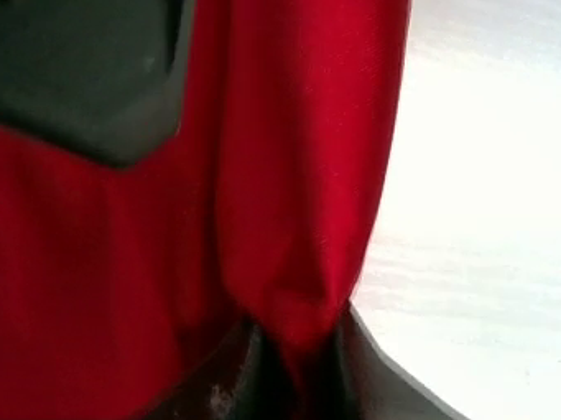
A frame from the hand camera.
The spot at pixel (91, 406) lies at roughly 14.9 cm from the camera.
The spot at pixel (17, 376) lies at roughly 14.8 cm from the camera.
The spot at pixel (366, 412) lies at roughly 8.5 cm from the camera.
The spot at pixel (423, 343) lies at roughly 16.2 cm from the camera.
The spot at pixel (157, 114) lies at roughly 7.6 cm from the camera.
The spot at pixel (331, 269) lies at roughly 13.0 cm from the camera.
